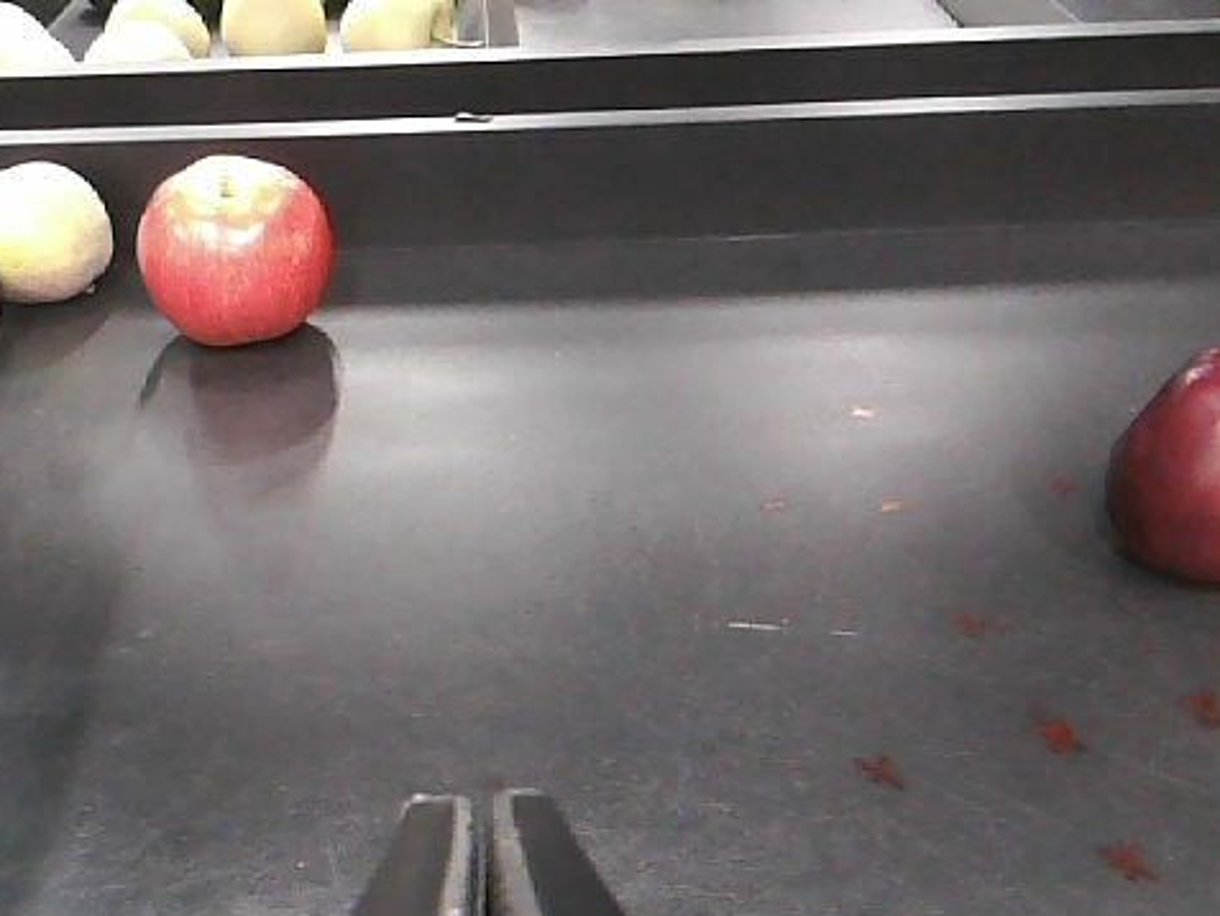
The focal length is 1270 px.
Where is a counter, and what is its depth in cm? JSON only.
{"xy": [551, 589], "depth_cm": 51.5}
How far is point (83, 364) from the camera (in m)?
0.687
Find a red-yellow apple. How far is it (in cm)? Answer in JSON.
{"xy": [236, 249], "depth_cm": 64.6}
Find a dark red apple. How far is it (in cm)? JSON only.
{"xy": [1208, 466], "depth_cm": 46.3}
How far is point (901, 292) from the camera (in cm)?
71.7
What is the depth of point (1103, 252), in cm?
74.7
